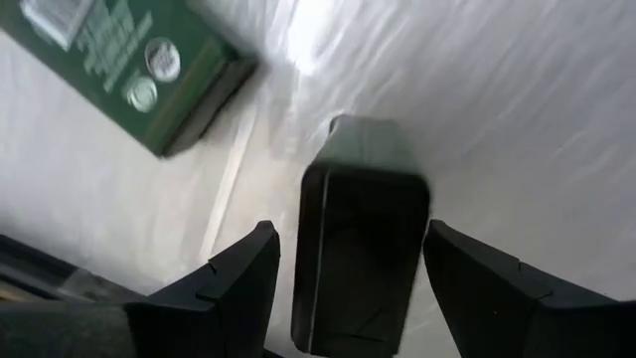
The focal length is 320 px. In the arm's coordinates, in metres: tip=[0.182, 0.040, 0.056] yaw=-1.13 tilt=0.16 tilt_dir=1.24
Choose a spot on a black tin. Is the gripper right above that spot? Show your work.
Black tin: at (363, 248)
Going straight down, the gripper lands at: (350, 239)
Gap right in the picture ~ 0.003 m
Gap up in the picture ~ 0.005 m, after correcting for the viewing angle (in raw pixels, the point is below the landing spot)
Picture right, in the arm's axes = (cos(yaw), sin(yaw)) = (cos(-1.13), sin(-1.13)) = (0.427, -0.904)
Picture up, in the arm's axes = (-sin(yaw), cos(yaw)) = (0.904, 0.427)
Move = gap right * picture right + gap up * picture up = 0.003 * (0.427, -0.904) + 0.005 * (0.904, 0.427) = (0.006, -0.001) m
New position = tip + move = (0.182, 0.040) + (0.006, -0.001) = (0.188, 0.039) m
Distance to move = sqrt(0.006**2 + (-0.001)**2) = 0.006 m
Lined up (within 0.02 m)? 0.006 < 0.02, so yes
